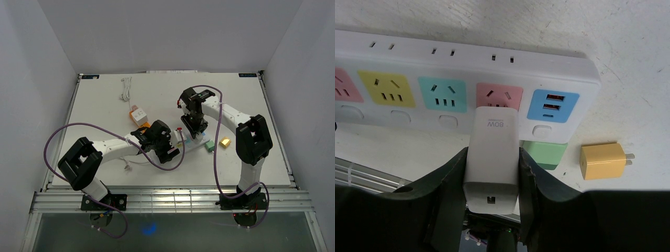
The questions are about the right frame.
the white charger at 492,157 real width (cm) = 3.0
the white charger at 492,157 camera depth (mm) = 119
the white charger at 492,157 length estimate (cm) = 7.1
